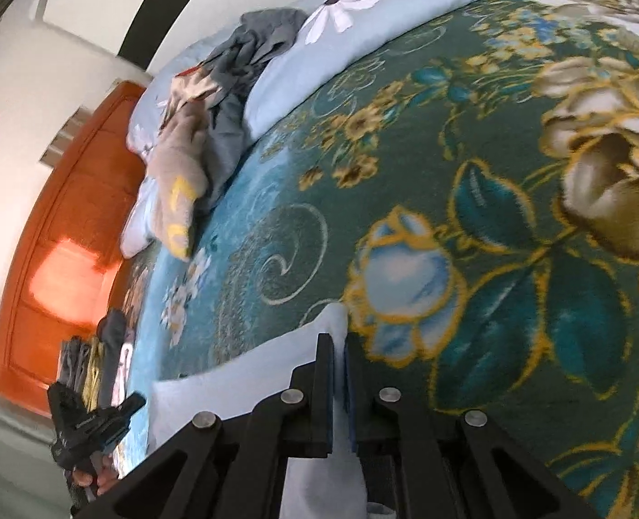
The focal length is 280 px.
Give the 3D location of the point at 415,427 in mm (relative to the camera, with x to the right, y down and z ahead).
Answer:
(25, 44, 61)

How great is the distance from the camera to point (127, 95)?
111.1 centimetres

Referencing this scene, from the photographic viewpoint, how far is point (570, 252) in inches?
3.04

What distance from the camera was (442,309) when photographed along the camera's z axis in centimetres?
11.3

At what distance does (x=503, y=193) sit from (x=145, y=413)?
1.887ft

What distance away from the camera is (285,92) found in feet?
1.105

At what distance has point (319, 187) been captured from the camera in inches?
8.84

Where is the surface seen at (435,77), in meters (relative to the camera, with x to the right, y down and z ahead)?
(0.089, -0.145, 0.173)

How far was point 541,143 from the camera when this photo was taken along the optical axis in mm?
99

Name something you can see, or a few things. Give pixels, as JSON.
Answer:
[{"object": "orange-brown wooden door", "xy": [64, 238]}]

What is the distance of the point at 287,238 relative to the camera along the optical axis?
228mm

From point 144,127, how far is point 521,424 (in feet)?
4.253

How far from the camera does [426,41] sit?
0.201 meters

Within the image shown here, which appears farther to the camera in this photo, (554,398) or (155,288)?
(155,288)

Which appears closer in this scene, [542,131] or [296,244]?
[542,131]

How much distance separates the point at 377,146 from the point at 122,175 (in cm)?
136.7

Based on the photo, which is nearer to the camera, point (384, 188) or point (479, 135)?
point (479, 135)

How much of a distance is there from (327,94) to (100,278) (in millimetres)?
1169
